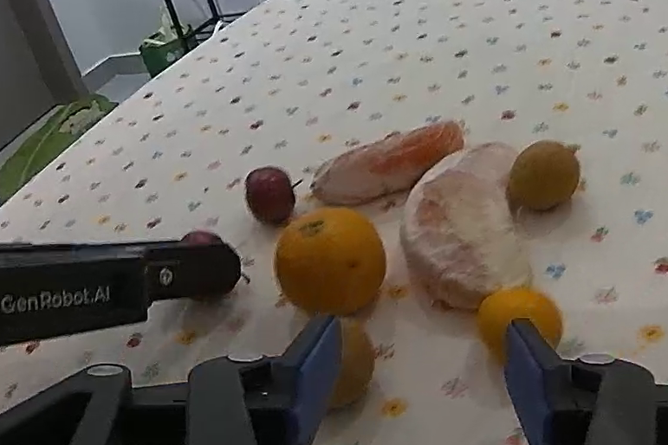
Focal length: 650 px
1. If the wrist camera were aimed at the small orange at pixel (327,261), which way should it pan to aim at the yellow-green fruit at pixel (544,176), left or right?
right
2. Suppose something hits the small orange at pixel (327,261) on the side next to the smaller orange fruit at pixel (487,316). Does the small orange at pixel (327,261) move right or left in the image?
left
